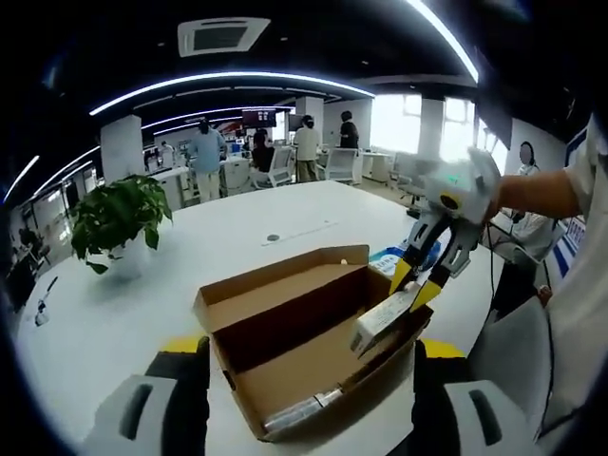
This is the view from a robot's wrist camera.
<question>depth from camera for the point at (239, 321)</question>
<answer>Roughly 0.25 m.</answer>
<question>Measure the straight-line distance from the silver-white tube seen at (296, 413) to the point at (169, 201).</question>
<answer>Roughly 3.21 m.</answer>
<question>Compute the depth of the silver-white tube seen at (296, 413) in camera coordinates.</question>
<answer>Roughly 0.18 m.</answer>
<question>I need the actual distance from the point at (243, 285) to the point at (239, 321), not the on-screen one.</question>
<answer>Roughly 0.16 m.</answer>
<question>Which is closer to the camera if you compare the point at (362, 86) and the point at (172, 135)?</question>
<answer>The point at (362, 86).</answer>
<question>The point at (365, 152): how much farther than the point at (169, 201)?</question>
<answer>Roughly 1.92 m.</answer>
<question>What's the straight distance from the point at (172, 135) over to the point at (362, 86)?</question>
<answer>Roughly 5.88 m.</answer>
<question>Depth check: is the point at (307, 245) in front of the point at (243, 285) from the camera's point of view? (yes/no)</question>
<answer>No.</answer>
